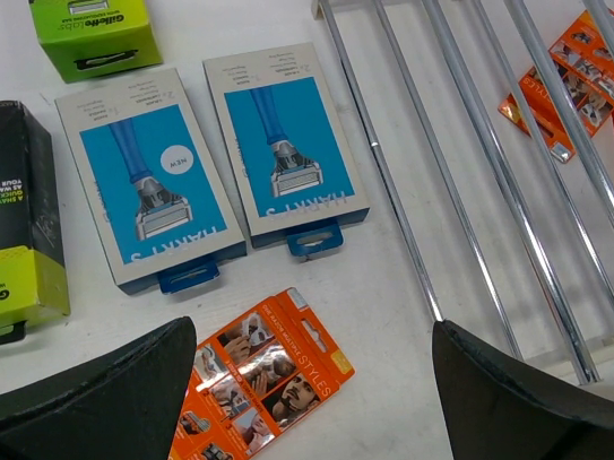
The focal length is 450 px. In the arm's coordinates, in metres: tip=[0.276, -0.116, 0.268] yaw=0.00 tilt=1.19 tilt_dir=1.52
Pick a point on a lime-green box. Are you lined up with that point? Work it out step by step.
Lime-green box: at (92, 38)
Spot straight below the gripper: (291, 379)
Gap right in the image ≈ -0.194 m
Gap up in the image ≈ 0.294 m
Image right, in the arm's axes = (cos(yaw), sin(yaw)) = (cos(0.00), sin(0.00)) = (1.000, 0.000)
Image up, in the arm's axes = (-sin(yaw), cos(yaw)) = (0.000, 1.000)
Move = gap right · image right + gap up · image up = -0.194 · (1.000, 0.000) + 0.294 · (0.000, 1.000) = (-0.194, 0.294) m
Target = tip + move = (0.276, -0.116) + (-0.194, 0.294) = (0.082, 0.178) m
Length of the move = √((-0.194)² + 0.294²) = 0.352 m
Lined up (within 0.02 m)? 0.352 ≥ 0.02, so no
